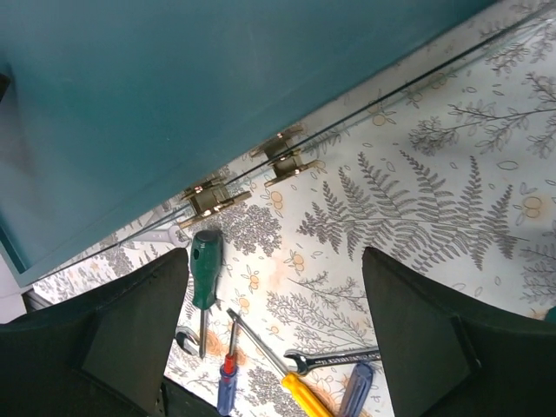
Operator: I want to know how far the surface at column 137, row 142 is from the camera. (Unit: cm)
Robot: The surface at column 137, row 142 appears at a camera distance of 12.7 cm.
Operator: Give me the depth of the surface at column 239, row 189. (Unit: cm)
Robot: The z-distance from the camera to the surface at column 239, row 189 is 31.5 cm.
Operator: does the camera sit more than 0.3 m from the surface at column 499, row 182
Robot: no
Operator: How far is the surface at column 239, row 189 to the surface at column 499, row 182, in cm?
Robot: The distance from the surface at column 239, row 189 to the surface at column 499, row 182 is 20.3 cm.
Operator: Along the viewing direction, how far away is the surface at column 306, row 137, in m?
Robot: Looking through the camera, the surface at column 306, row 137 is about 0.263 m away.
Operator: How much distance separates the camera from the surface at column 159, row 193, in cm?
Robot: The distance from the camera to the surface at column 159, row 193 is 12.6 cm.
